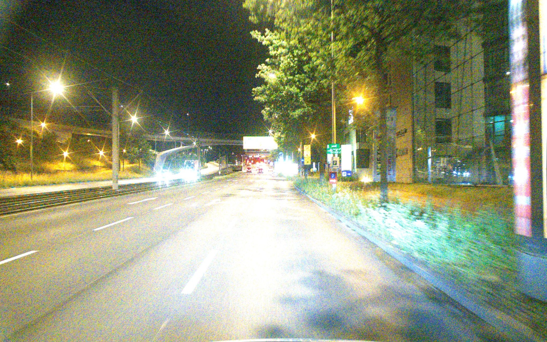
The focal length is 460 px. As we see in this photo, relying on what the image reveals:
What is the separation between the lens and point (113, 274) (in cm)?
665

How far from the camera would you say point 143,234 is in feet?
35.6

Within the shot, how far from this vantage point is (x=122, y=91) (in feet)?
110

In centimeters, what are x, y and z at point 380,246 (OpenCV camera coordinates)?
(213, 155, 959)

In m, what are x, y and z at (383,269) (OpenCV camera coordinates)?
(1.67, 1.53, 7.30)

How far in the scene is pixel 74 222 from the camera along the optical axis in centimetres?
1302

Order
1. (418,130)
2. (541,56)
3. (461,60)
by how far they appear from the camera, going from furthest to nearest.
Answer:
(418,130) > (461,60) > (541,56)

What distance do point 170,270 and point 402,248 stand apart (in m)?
4.28

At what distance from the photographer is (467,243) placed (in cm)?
734

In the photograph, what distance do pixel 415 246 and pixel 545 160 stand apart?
11.3 ft

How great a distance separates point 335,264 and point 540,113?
3.82 m

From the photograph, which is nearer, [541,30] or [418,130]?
[541,30]

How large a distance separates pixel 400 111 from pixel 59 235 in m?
42.0

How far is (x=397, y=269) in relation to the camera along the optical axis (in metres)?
7.21

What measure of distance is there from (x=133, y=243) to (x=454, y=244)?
614 centimetres

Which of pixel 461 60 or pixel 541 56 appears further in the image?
pixel 461 60

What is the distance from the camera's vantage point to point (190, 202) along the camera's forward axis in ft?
71.0

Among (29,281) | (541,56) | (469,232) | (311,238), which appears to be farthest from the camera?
(311,238)

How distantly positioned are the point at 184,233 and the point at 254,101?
20.5 m

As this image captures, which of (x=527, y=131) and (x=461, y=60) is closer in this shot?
(x=527, y=131)

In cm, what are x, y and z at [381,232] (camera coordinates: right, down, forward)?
(234, 139, 1035)

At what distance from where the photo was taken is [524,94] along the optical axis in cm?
530

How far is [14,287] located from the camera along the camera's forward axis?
5.94 meters
